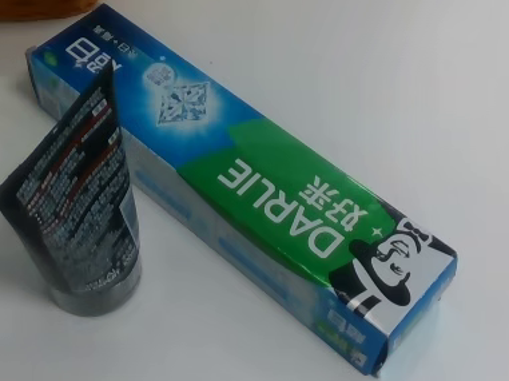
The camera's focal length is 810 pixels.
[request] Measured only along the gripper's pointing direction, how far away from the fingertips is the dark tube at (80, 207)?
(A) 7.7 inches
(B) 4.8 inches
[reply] A
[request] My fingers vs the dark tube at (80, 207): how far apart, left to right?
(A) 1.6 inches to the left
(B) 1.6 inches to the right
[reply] A
